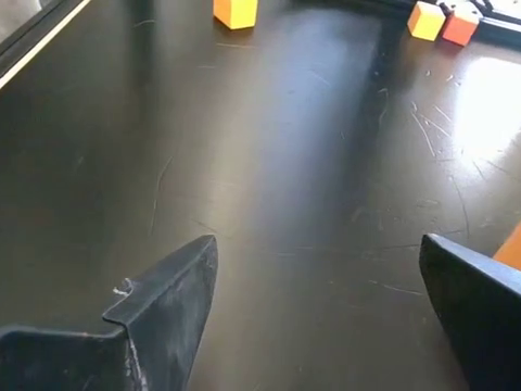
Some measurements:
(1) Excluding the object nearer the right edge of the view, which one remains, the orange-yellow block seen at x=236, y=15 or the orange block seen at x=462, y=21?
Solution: the orange-yellow block
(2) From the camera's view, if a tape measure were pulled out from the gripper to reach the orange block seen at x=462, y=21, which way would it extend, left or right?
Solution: right
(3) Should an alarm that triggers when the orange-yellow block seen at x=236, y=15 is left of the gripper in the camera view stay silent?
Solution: no
